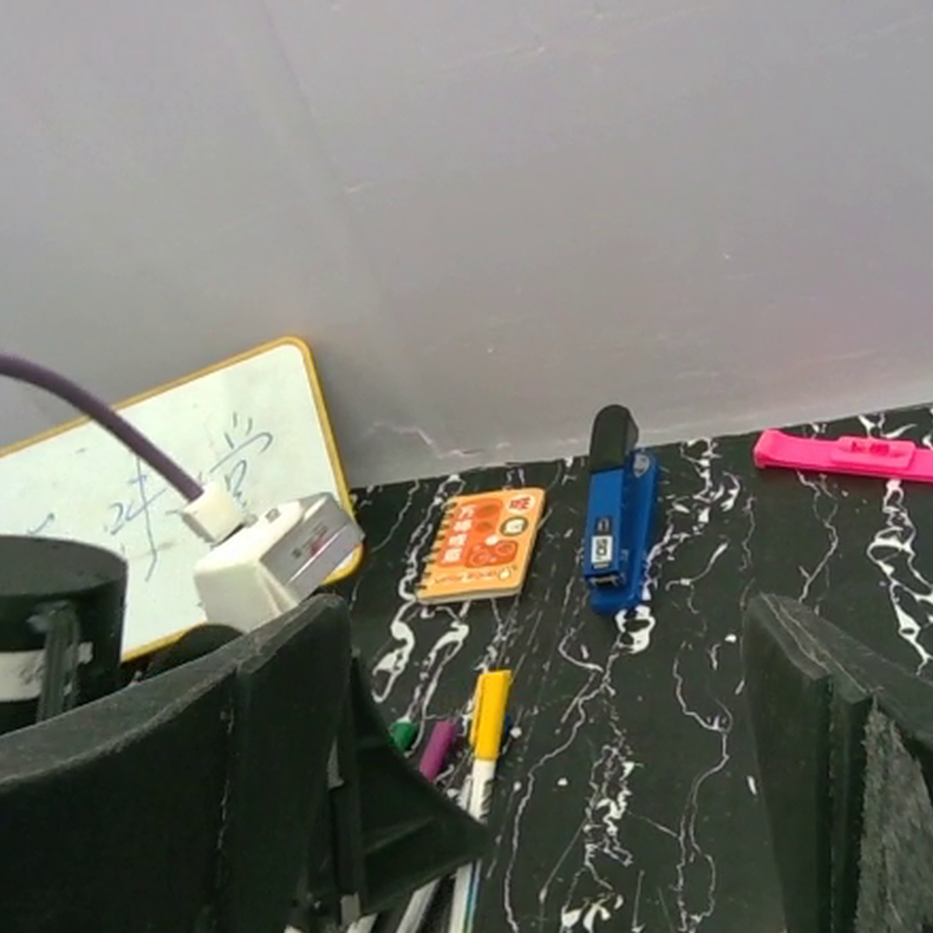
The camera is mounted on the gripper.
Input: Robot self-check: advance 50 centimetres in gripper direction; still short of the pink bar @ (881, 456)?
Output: no
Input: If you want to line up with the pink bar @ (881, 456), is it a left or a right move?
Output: Pretty sure it's right.
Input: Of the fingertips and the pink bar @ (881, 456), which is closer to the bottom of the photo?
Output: The fingertips are closer to the bottom edge than the pink bar @ (881, 456).
